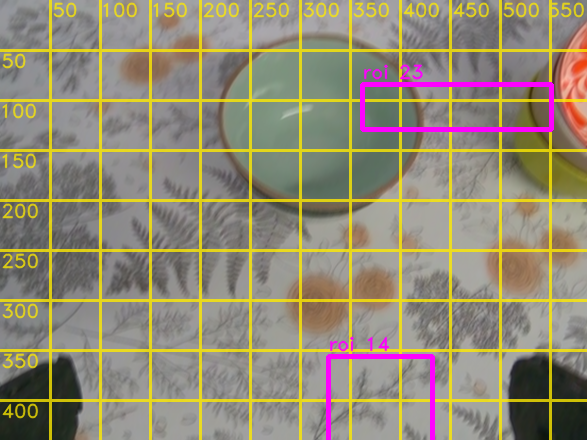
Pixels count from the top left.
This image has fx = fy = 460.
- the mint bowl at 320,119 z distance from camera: 314 mm
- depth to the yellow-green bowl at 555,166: 316 mm
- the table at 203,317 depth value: 297 mm
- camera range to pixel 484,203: 352 mm
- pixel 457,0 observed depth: 442 mm
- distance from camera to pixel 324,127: 314 mm
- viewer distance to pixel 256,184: 255 mm
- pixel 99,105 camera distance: 356 mm
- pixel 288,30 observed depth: 407 mm
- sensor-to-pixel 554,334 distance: 315 mm
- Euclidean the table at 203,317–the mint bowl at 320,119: 153 mm
